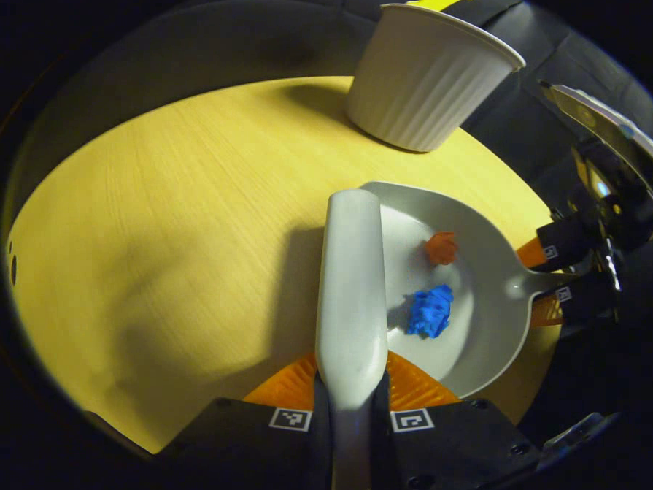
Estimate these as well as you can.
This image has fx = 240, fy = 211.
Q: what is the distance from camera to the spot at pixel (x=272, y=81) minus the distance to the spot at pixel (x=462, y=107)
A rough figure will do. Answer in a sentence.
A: The spot at pixel (x=272, y=81) sits deeper in the scene than the spot at pixel (x=462, y=107), by 6 inches.
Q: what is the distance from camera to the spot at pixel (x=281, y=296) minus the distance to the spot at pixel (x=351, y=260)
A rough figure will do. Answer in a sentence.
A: The spot at pixel (x=281, y=296) sits deeper in the scene than the spot at pixel (x=351, y=260), by 2 inches.
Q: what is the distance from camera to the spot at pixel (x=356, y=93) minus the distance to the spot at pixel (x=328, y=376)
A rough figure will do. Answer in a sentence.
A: The spot at pixel (x=356, y=93) sits deeper in the scene than the spot at pixel (x=328, y=376), by 6 inches.
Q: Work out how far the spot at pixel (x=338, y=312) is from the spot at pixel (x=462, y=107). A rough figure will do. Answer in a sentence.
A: The estimated distance from the spot at pixel (x=462, y=107) to the spot at pixel (x=338, y=312) is 12 inches.
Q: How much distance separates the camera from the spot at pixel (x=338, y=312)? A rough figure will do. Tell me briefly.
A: The depth of the spot at pixel (x=338, y=312) is 4 inches.
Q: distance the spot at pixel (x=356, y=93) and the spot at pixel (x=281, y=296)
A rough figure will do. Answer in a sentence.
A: As the crow flies, the spot at pixel (x=356, y=93) to the spot at pixel (x=281, y=296) is 12 inches.
